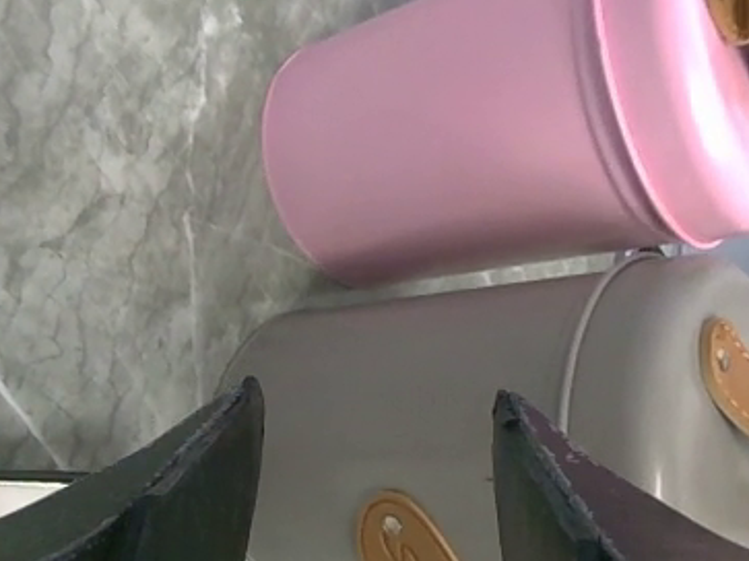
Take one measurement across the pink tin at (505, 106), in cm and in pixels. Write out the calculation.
Actual size ≈ 16.9 cm
Opposite edges: (264, 162), (742, 52)
Size in the image = sqrt((742 - 264)^2 + (162 - 52)^2) = 490 px
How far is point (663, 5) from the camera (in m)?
0.206
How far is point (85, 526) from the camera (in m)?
0.083
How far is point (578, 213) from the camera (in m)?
0.240
